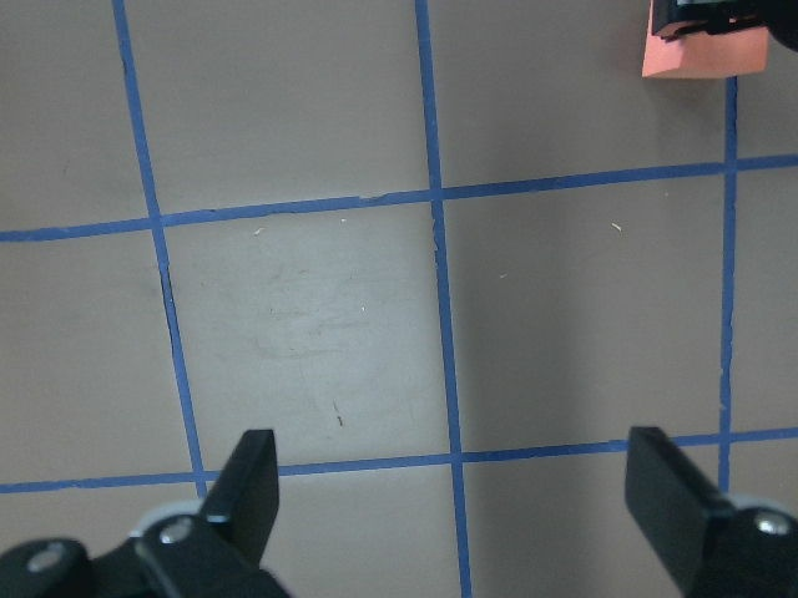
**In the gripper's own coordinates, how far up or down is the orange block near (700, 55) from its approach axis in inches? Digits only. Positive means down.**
-6.0

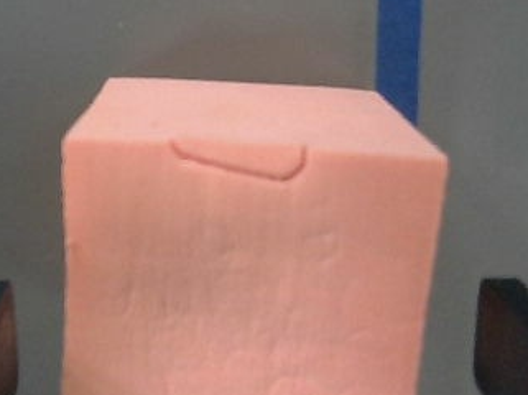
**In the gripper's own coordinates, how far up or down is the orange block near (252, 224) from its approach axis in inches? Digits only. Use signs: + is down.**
-1.1

